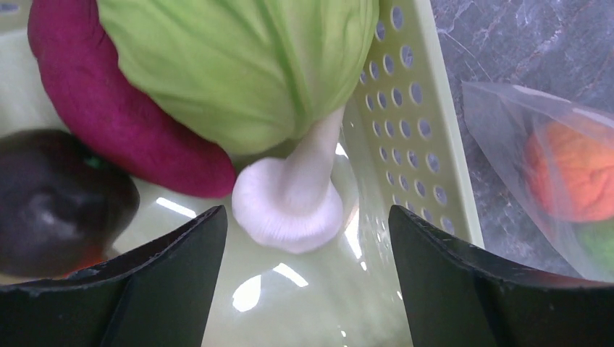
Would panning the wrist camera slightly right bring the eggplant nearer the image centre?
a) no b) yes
a
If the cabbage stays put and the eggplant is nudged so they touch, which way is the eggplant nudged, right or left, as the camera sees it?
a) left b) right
b
